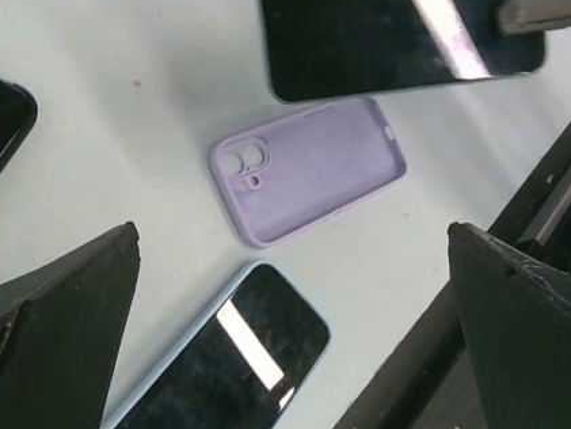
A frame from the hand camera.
**Suppose two grippers wait at opposite side edges of the image. Which one, left or right, has the shorter reach to the phone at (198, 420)?**
left

**Does a rightward nudge carry the phone away from the centre or toward the centre of the image?**
toward the centre

